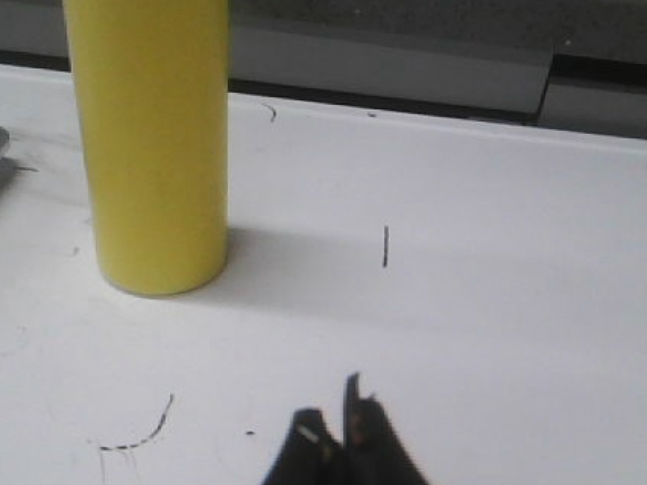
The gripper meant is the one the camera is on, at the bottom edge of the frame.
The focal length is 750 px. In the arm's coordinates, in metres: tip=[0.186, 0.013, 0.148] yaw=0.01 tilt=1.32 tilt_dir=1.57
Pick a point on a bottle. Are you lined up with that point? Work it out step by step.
Bottle: at (146, 101)
Going straight down, the gripper lands: below the picture
Gap right in the picture ≈ -0.071 m
Gap up in the picture ≈ 0.191 m
Picture right, in the arm's axes = (cos(yaw), sin(yaw)) = (cos(0.01), sin(0.01)) = (1.000, 0.010)
Picture up, in the arm's axes = (-sin(yaw), cos(yaw)) = (-0.010, 1.000)
Move = gap right * picture right + gap up * picture up = -0.071 * (1.000, 0.010) + 0.191 * (-0.010, 1.000) = (-0.073, 0.190) m
Goal = tip + move = (0.186, 0.013) + (-0.073, 0.190) = (0.113, 0.203) m
Distance to move = sqrt((-0.073)^2 + 0.190^2) = 0.204 m
Lined up (within 0.02 m)? 0.204 >= 0.02, so no
